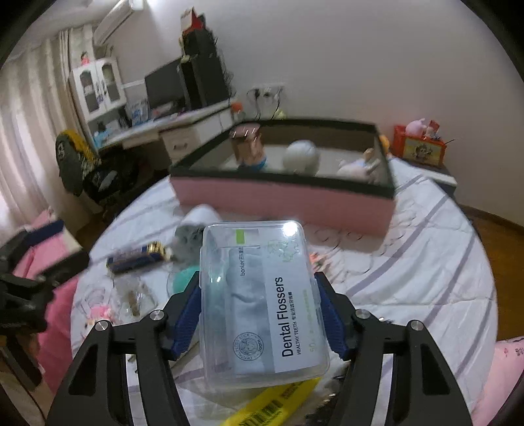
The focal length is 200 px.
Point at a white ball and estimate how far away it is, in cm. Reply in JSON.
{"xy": [301, 159], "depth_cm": 19.5}
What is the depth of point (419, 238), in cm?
16.1
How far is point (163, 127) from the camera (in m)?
1.041
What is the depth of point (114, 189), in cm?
148.9
